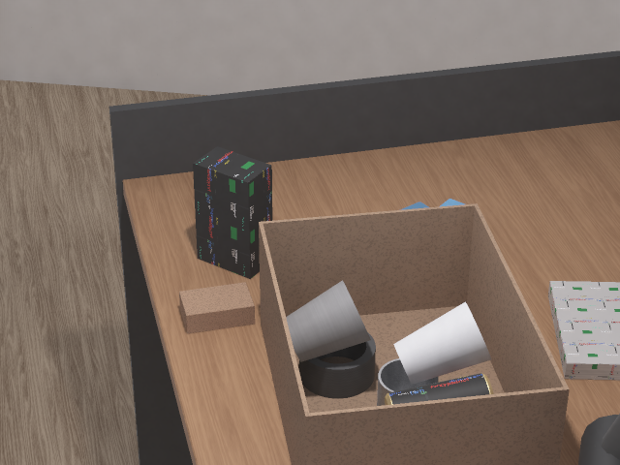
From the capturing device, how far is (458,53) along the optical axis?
4225 millimetres

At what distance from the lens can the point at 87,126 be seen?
13.966ft

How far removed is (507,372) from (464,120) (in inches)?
27.00

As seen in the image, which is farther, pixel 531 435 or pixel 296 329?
pixel 296 329

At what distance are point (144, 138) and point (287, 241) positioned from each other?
468 millimetres

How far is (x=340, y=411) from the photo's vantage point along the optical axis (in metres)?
1.528

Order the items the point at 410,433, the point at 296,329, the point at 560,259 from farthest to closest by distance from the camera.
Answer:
the point at 560,259 > the point at 296,329 > the point at 410,433

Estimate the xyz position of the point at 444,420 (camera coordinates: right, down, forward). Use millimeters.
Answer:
(150, 211, 1556)

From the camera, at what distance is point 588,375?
1.839 metres

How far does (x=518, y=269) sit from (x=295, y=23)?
232.7cm

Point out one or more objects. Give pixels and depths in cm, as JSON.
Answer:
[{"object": "box", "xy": [231, 209], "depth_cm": 198.8}]

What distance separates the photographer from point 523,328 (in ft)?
5.585

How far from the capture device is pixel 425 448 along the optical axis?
1.574m

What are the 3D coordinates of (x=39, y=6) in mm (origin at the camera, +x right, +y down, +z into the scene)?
(-848, -708, 4351)

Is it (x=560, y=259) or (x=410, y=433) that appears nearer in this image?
(x=410, y=433)

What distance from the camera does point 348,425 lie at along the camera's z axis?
1537 mm

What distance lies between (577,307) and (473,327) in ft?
1.068

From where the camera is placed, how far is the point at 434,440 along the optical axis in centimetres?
157.0
